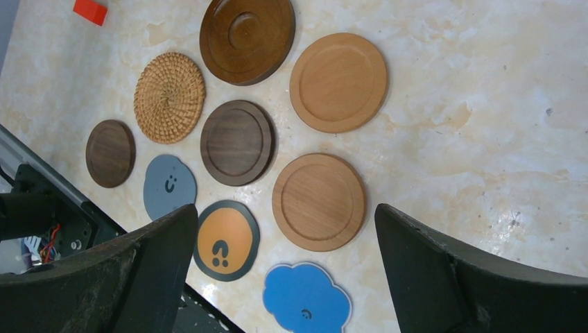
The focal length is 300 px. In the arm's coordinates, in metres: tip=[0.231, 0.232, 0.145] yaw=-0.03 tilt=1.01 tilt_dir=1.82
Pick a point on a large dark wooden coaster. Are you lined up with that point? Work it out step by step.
Large dark wooden coaster: at (238, 131)
Going straight down, the gripper lands at: (345, 202)
Error right in the picture: about -0.111 m
Error up in the picture: about 0.072 m
Picture right, in the arm's axes = (cos(yaw), sin(yaw)) = (cos(-0.03), sin(-0.03)) = (1.000, -0.030)
Picture up, in the arm's axes = (-sin(yaw), cos(yaw)) = (0.030, 1.000)
Move = error right * picture right + error up * picture up = -0.111 * (1.000, -0.030) + 0.072 * (0.030, 1.000) = (-0.109, 0.075) m
New position = tip + move = (0.231, 0.232) + (-0.109, 0.075) = (0.122, 0.307) m
Distance to move = sqrt((-0.109)^2 + 0.075^2) = 0.132 m
Lined up (within 0.02 m)? 0.132 >= 0.02, so no
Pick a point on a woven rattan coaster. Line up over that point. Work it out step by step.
Woven rattan coaster: at (170, 93)
Going straight down, the gripper lands at: (345, 202)
Error right in the picture: about -0.205 m
Error up in the picture: about 0.124 m
Picture right, in the arm's axes = (cos(yaw), sin(yaw)) = (cos(-0.03), sin(-0.03)) = (1.000, -0.030)
Picture up, in the arm's axes = (-sin(yaw), cos(yaw)) = (0.030, 1.000)
Move = error right * picture right + error up * picture up = -0.205 * (1.000, -0.030) + 0.124 * (0.030, 1.000) = (-0.201, 0.130) m
New position = tip + move = (0.231, 0.232) + (-0.201, 0.130) = (0.030, 0.362) m
Distance to move = sqrt((-0.201)^2 + 0.130^2) = 0.239 m
Lined up already (within 0.02 m)? 0.239 >= 0.02, so no
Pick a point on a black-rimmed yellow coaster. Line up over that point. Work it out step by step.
Black-rimmed yellow coaster: at (227, 241)
Going straight down, the gripper lands at: (345, 202)
Error right in the picture: about -0.130 m
Error up in the picture: about -0.043 m
Picture right, in the arm's axes = (cos(yaw), sin(yaw)) = (cos(-0.03), sin(-0.03)) = (1.000, -0.030)
Picture up, in the arm's axes = (-sin(yaw), cos(yaw)) = (0.030, 1.000)
Move = error right * picture right + error up * picture up = -0.130 * (1.000, -0.030) + (-0.043) * (0.030, 1.000) = (-0.131, -0.039) m
New position = tip + move = (0.231, 0.232) + (-0.131, -0.039) = (0.100, 0.193) m
Distance to move = sqrt((-0.131)^2 + (-0.039)^2) = 0.137 m
Lined up already (within 0.02 m)? 0.137 >= 0.02, so no
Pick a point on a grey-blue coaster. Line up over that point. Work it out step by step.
Grey-blue coaster: at (170, 189)
Going straight down, the gripper lands at: (345, 202)
Error right in the picture: about -0.209 m
Error up in the picture: about 0.012 m
Picture right, in the arm's axes = (cos(yaw), sin(yaw)) = (cos(-0.03), sin(-0.03)) = (1.000, -0.030)
Picture up, in the arm's axes = (-sin(yaw), cos(yaw)) = (0.030, 1.000)
Move = error right * picture right + error up * picture up = -0.209 * (1.000, -0.030) + 0.012 * (0.030, 1.000) = (-0.209, 0.018) m
New position = tip + move = (0.231, 0.232) + (-0.209, 0.018) = (0.022, 0.250) m
Distance to move = sqrt((-0.209)^2 + 0.018^2) = 0.210 m
Lined up already (within 0.02 m)? 0.210 >= 0.02, so no
